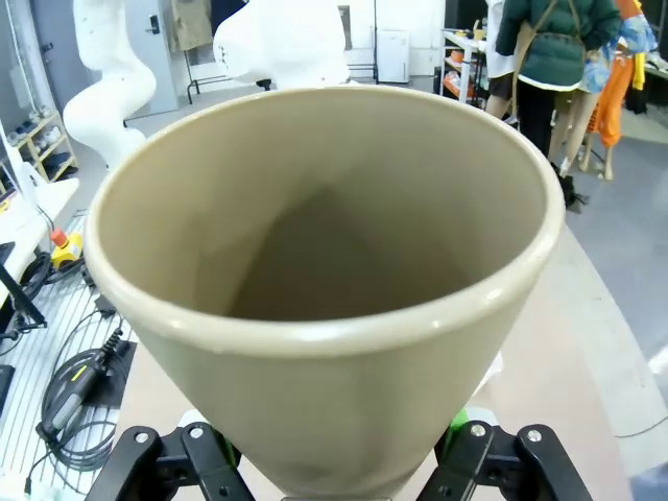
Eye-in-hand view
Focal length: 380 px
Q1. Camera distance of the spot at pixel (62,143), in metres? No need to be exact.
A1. The depth is 2.79 m.

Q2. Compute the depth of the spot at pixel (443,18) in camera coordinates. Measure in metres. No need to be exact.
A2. I'd estimate 3.25 m.

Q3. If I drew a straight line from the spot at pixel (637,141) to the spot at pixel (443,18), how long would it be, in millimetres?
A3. That's roughly 2354 mm.

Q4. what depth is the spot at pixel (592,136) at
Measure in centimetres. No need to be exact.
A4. 230 cm from the camera.

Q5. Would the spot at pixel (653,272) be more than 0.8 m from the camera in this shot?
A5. yes

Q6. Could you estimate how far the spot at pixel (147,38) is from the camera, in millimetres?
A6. It's 2968 mm away.

